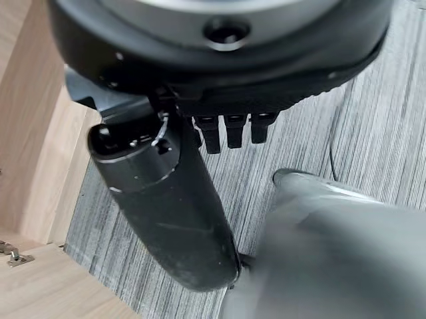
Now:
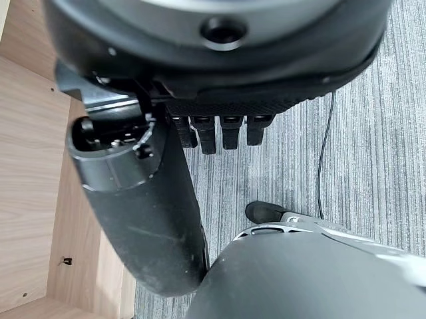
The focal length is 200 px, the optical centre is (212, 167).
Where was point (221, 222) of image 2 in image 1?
hidden
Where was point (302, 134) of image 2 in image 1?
hidden
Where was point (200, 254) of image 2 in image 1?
on the gripper
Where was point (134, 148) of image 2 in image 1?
moved
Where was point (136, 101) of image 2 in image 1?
moved
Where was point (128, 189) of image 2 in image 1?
moved
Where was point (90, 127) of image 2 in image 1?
on the gripper
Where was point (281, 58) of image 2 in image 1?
on the gripper
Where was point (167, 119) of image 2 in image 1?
on the gripper
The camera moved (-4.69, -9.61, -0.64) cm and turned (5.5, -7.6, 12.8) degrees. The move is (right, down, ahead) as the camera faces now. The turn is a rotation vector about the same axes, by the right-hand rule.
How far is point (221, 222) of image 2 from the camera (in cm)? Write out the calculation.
Match in image 1: hidden, so can't triangulate
Depth ≈ 60.7 cm
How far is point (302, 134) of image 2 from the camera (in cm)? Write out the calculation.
Match in image 1: hidden, so can't triangulate
Depth ≈ 57.1 cm
